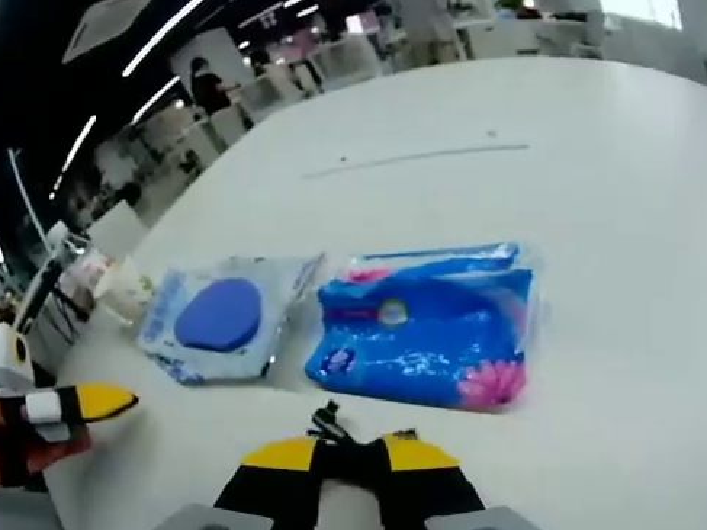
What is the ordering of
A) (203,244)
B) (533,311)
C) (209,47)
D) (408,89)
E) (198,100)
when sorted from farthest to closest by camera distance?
(209,47), (198,100), (408,89), (203,244), (533,311)

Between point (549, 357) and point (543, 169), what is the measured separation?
19.9 centimetres

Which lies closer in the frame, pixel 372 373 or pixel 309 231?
pixel 372 373

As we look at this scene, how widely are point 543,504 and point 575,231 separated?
0.609 feet

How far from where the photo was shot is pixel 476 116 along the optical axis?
0.38m

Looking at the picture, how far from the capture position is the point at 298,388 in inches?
7.37

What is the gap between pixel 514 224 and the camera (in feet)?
0.71

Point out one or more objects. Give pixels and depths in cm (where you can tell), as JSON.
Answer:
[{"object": "coiled black cable", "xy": [328, 421]}, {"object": "blue oval lid", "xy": [219, 315], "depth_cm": 25.1}, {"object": "blue flowered packet", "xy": [424, 336], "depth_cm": 16.8}]

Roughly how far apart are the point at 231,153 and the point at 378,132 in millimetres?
529

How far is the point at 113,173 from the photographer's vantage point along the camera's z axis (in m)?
3.58

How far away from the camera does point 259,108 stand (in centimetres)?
247.4

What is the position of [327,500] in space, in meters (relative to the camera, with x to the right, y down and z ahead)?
(-0.013, 0.124, 0.128)

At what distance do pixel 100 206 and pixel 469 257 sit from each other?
204.31 inches

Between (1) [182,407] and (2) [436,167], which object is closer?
(1) [182,407]

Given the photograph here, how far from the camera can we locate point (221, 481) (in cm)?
15.1

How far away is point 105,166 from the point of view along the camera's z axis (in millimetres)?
3464

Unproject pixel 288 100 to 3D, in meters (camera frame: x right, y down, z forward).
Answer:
(-0.557, -1.461, 2.407)

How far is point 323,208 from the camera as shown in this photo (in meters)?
0.34
